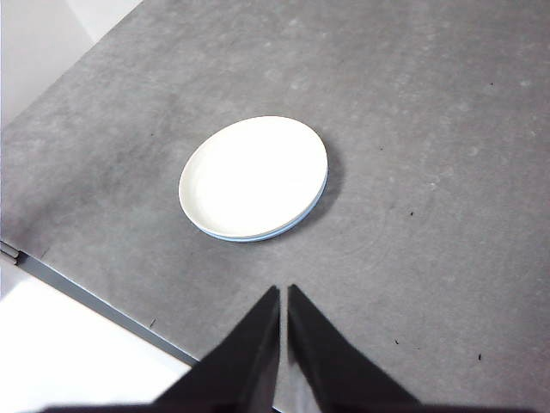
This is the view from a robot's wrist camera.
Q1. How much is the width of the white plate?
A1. 19.7 centimetres

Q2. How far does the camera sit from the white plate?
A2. 52.4 centimetres

